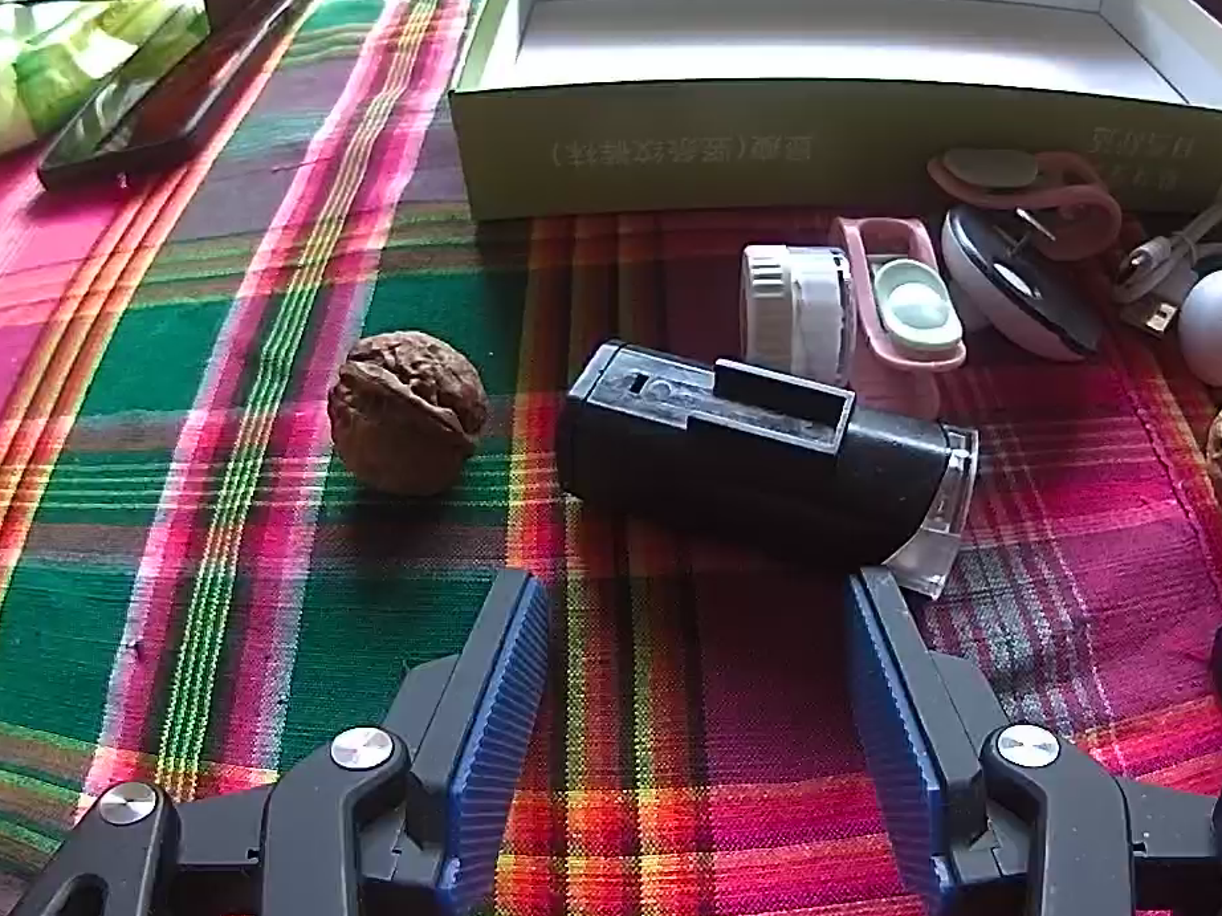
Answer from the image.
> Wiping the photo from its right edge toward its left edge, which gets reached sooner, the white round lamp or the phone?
the white round lamp
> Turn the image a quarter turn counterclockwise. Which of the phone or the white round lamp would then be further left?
the phone
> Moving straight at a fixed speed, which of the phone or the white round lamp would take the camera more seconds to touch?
the phone
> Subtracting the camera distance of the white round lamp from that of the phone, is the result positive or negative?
positive
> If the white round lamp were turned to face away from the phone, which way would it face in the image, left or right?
right
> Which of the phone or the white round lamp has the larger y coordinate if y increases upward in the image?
the phone
